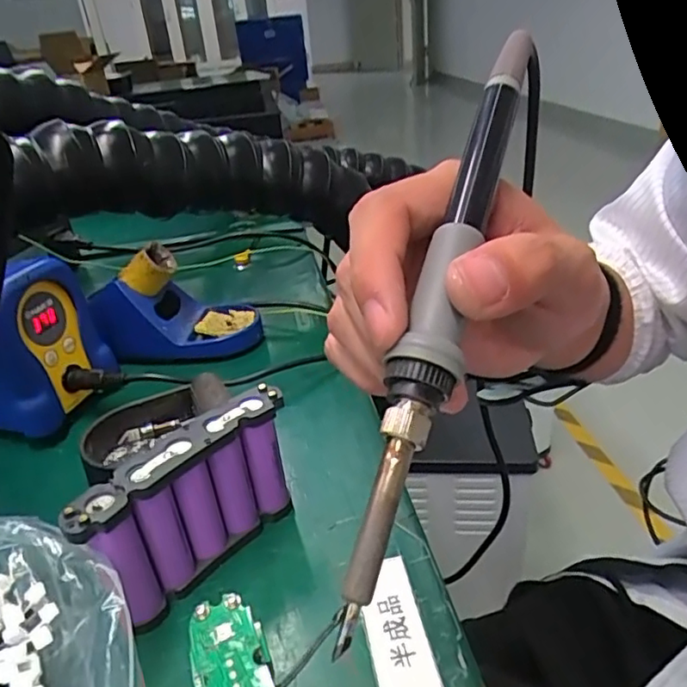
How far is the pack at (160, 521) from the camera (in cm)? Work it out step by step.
Endpoints: (94, 548), (281, 391)
Actual size: about 12.4 cm
Size in the image = sqrt((281 - 94)^2 + (548 - 391)^2) = 244 px
Focal length: about 590 px
Distance = focal length * actual size / size in the image = 590 * 12.4 / 244 = 30.0 cm
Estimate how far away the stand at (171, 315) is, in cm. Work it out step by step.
Endpoints: (90, 312), (258, 312)
Actual size: about 14.5 cm
Size in the image = 258 - 90 = 168 px
Distance = focal length * actual size / size in the image = 590 * 14.5 / 168 = 50.9 cm
